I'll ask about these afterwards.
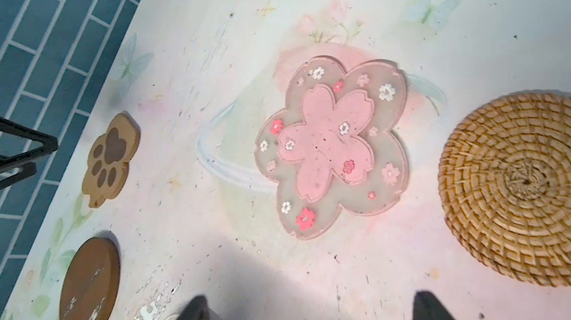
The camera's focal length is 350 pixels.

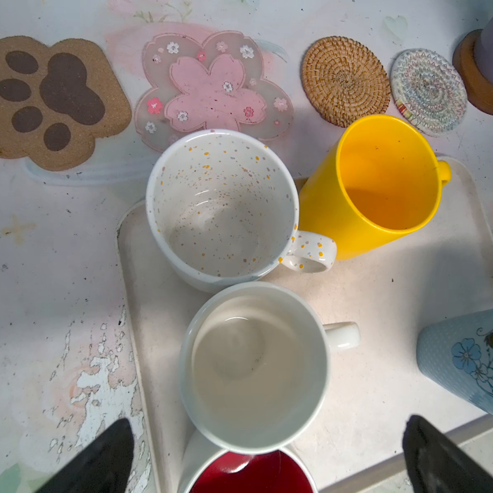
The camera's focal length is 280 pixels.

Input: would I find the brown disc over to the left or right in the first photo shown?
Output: left
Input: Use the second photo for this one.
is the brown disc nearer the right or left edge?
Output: right
